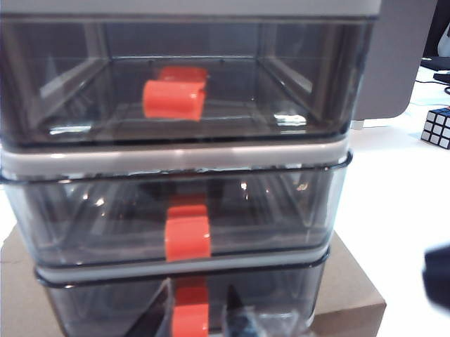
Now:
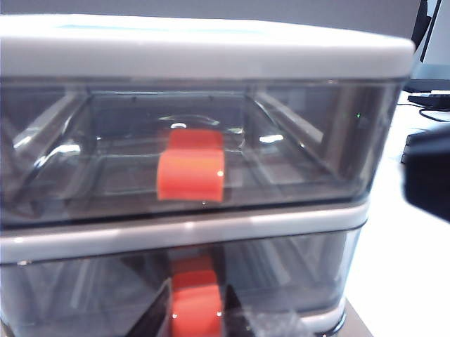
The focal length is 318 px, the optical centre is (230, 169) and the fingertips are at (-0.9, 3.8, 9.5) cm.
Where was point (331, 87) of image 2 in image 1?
[317, 26]
